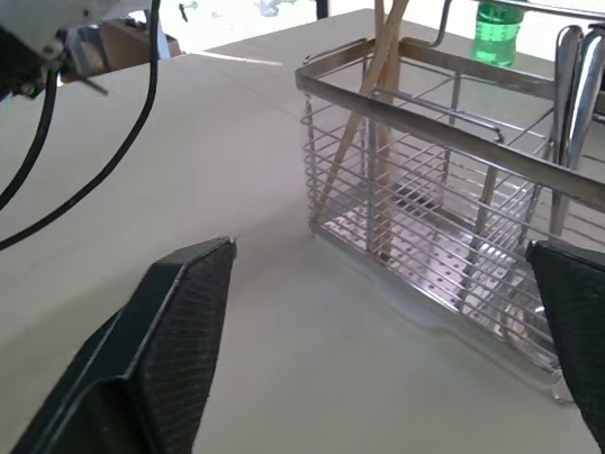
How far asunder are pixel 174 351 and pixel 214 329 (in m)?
0.018

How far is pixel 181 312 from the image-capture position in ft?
0.232

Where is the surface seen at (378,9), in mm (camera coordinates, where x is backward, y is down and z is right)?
(-296, -147, 51)

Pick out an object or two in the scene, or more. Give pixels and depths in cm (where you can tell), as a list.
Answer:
- metal spoon (576, 100): 23.0 cm
- green bottle (500, 10)

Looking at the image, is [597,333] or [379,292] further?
[379,292]

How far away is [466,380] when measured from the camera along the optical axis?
0.865ft

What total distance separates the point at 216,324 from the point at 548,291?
0.069 meters

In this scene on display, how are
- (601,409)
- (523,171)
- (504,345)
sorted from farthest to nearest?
(504,345), (523,171), (601,409)

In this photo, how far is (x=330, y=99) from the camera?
268 millimetres

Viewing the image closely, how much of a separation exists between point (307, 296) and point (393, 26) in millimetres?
198

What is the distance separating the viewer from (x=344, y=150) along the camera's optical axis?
0.306m

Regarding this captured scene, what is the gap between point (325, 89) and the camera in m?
0.269

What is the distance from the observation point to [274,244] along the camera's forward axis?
36.9 cm

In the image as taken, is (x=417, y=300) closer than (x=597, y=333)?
No

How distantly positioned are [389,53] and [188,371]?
292mm

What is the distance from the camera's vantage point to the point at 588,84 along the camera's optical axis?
22.4 centimetres

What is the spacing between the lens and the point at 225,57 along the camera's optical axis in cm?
71.1

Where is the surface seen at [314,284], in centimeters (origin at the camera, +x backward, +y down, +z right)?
(-33.2, 4.3, 0.9)
